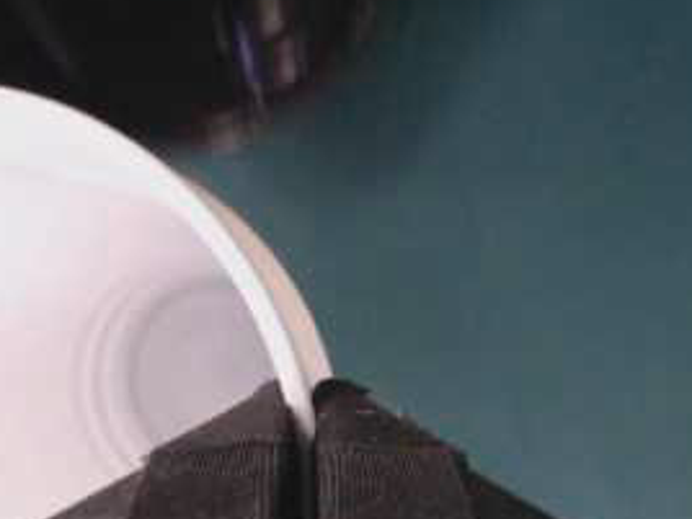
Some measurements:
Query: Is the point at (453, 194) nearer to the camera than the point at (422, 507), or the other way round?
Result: The point at (422, 507)
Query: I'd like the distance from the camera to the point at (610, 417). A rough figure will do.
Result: 0.29m
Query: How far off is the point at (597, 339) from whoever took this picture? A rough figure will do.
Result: 0.28m
